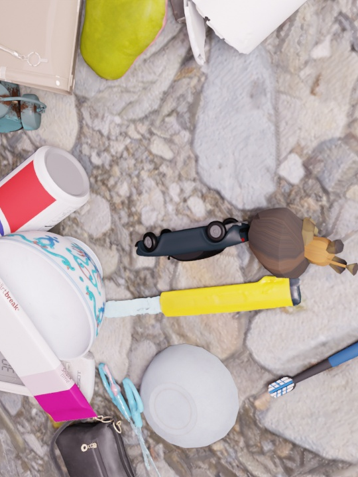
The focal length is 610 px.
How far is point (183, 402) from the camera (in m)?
0.584
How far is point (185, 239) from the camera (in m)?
0.550
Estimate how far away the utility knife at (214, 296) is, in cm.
59.3
